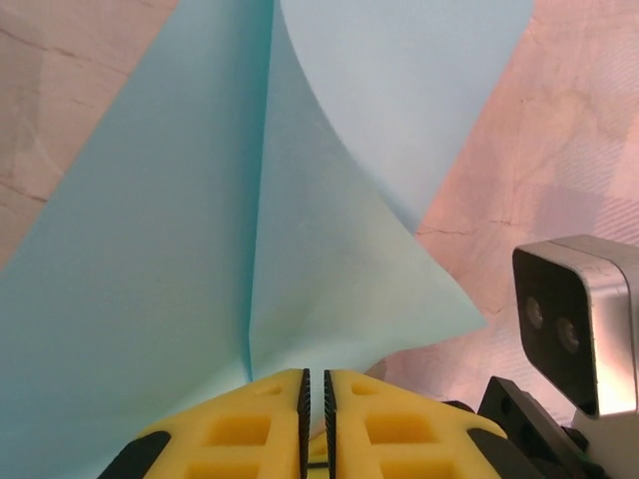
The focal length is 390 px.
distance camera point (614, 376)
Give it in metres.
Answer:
about 0.095 m
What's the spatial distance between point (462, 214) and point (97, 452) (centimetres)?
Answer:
about 14.1 cm
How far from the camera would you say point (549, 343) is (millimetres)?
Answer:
about 116 mm
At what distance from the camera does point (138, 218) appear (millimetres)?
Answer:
about 73 mm
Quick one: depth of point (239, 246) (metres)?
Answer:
about 0.090 m
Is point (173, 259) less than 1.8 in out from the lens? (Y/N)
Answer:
N
